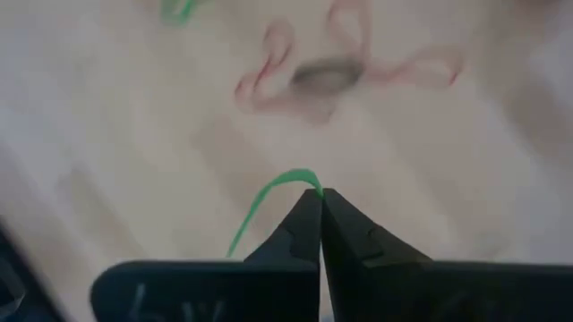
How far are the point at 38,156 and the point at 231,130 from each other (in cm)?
18.0

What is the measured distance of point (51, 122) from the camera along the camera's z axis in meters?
0.265

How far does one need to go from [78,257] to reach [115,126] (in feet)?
0.404

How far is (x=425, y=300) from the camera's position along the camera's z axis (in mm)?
37

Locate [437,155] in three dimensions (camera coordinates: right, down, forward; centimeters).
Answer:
(13.3, -0.4, 25.3)

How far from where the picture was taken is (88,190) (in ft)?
0.860

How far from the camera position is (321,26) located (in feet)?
0.853

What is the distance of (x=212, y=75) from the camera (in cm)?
26.2

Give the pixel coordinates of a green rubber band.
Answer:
(296,175)

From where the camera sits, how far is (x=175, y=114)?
0.858 ft

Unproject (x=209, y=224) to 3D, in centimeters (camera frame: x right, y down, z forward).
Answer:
(-6.6, 5.8, 25.7)

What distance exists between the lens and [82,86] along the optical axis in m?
0.265

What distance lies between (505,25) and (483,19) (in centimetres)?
2.0

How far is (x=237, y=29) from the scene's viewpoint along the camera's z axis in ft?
0.860

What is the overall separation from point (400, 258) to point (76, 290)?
0.306m
